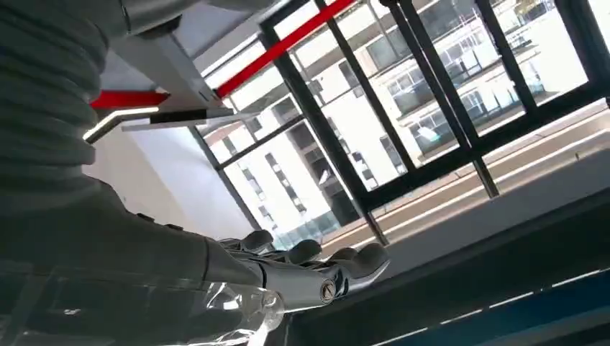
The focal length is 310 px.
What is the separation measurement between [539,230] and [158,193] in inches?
137.90

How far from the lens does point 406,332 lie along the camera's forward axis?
329.7 cm

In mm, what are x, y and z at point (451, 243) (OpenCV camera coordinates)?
(1465, 681, 3106)

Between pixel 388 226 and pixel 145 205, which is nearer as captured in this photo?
pixel 145 205

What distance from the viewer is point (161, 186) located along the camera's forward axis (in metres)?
2.77

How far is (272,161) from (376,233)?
1429 millimetres

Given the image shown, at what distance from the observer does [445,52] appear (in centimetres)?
300.4

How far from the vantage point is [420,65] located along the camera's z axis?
3.06 metres

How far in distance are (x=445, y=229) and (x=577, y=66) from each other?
1914 mm

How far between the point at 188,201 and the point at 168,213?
0.758 feet

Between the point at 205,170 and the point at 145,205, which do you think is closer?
the point at 145,205

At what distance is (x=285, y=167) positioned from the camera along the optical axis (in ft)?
11.56

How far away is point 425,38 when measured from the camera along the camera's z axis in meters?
3.00

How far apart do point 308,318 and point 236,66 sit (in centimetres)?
297.6

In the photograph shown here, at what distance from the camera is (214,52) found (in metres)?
3.31

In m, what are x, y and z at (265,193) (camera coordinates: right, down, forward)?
(-0.460, 0.211, 3.626)

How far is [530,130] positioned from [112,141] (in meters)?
3.87

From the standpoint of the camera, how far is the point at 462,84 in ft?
9.98

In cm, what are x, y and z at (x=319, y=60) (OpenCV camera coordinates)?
(15.1, -121.1, 327.1)

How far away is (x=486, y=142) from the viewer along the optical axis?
121.65 inches
